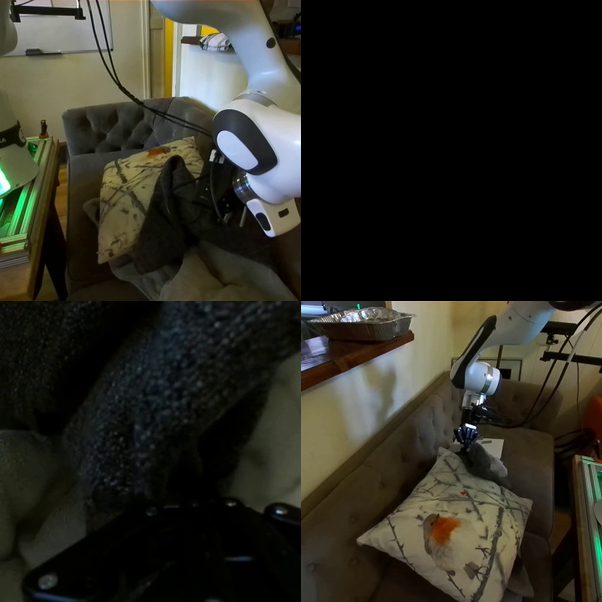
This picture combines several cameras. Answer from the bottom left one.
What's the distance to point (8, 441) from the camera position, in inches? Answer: Close to 9.1 in.
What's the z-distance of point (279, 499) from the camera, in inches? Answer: 6.9 in.
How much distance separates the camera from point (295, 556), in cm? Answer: 9.0 cm or so.
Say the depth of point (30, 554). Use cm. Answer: Somewhere near 26.2 cm.
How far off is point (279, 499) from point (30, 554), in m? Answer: Somewhere around 0.207 m.
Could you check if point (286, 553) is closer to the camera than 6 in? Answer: Yes
